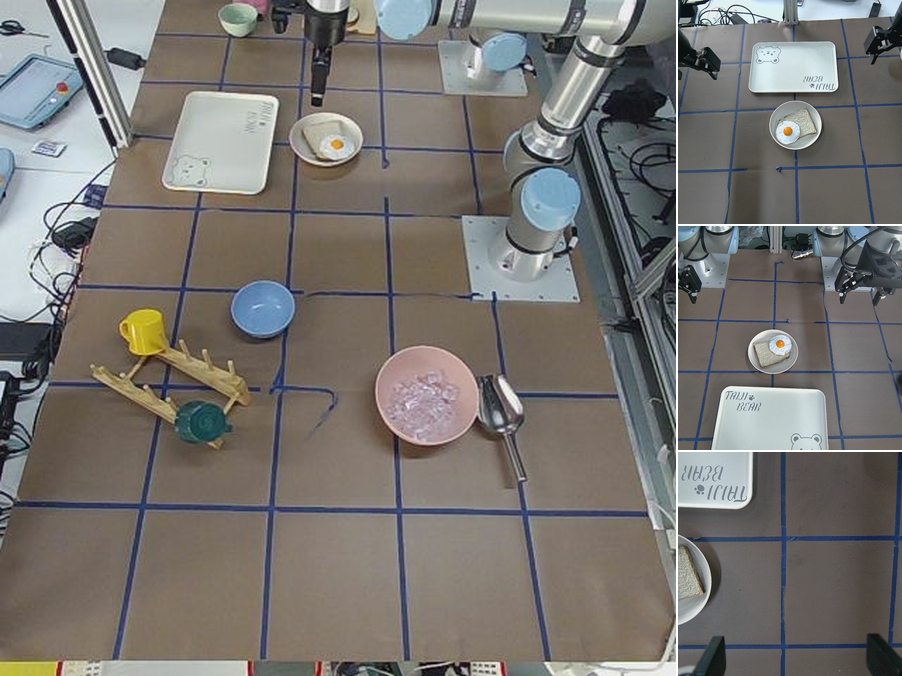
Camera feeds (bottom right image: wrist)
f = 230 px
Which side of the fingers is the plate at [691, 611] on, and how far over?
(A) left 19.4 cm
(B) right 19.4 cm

A

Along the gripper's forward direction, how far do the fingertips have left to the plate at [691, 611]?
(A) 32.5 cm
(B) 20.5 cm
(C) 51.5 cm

A

